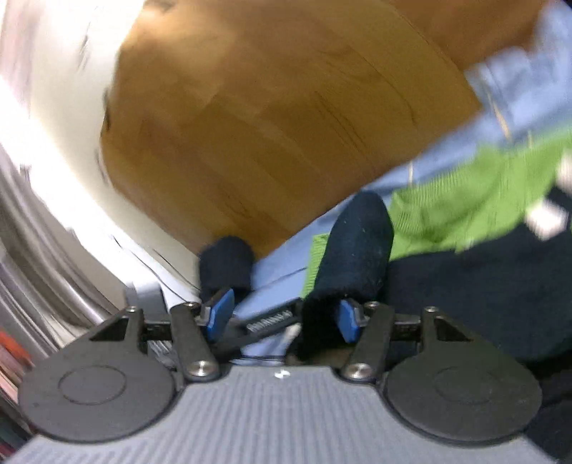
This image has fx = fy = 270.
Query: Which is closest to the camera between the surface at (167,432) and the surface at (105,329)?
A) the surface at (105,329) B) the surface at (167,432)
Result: B
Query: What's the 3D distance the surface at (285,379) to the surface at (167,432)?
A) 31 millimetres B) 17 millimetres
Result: A
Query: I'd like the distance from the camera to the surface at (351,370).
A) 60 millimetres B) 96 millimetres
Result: A
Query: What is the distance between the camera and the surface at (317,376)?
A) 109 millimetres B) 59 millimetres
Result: B
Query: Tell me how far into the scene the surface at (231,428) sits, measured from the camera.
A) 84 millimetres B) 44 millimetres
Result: B
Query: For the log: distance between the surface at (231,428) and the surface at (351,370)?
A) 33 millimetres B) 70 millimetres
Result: A
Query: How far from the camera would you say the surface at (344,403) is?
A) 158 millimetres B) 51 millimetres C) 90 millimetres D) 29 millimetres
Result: B
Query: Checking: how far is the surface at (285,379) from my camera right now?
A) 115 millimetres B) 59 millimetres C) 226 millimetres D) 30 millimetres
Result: B
